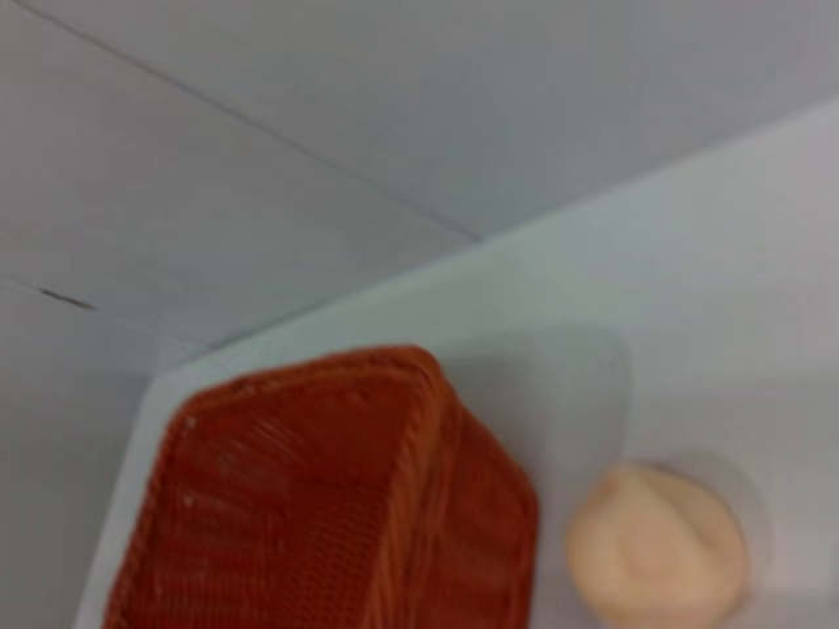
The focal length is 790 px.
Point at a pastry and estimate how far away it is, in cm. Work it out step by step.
Pixel: (656, 543)
Opposite edges: (565, 545), (746, 545)
Span in the image = 746 − 565 = 181 px
True span ≈ 6.0 cm
Depth = focal length × true span / span in the image = 790 × 6.0 / 181 = 26.2 cm
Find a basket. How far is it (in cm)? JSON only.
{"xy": [329, 513], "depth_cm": 47.9}
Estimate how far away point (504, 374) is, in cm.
41.2
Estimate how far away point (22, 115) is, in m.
0.427
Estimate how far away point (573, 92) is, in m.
0.341
